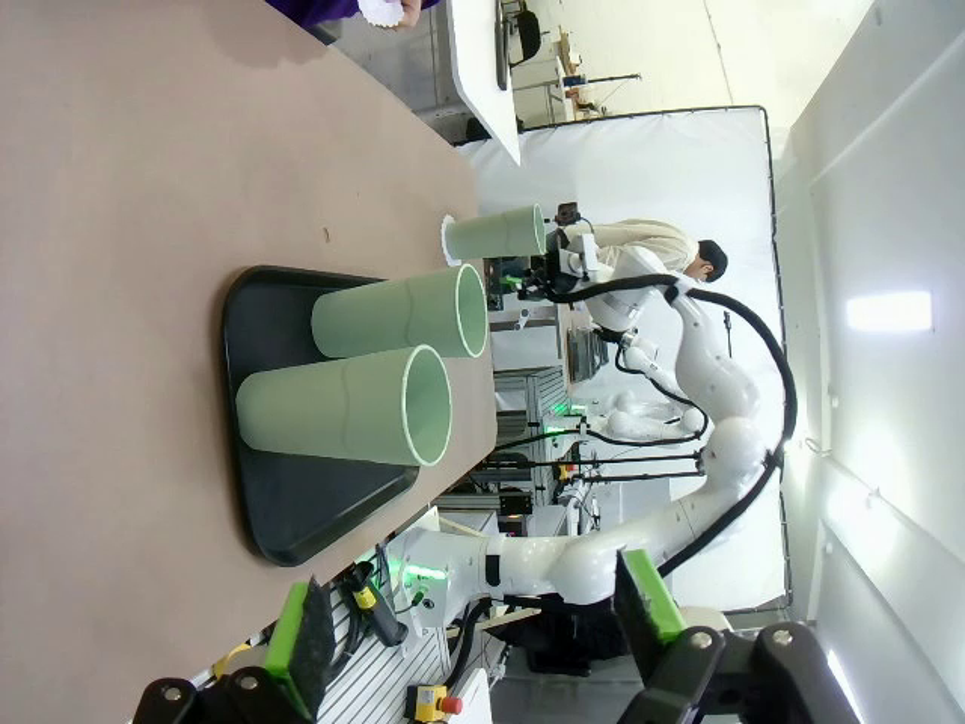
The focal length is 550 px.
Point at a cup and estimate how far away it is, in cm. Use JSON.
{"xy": [380, 408], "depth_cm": 35.3}
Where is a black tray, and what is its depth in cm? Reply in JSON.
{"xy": [303, 501], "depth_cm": 50.6}
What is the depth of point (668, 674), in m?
0.080
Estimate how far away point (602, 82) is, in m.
3.524
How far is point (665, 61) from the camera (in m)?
3.364
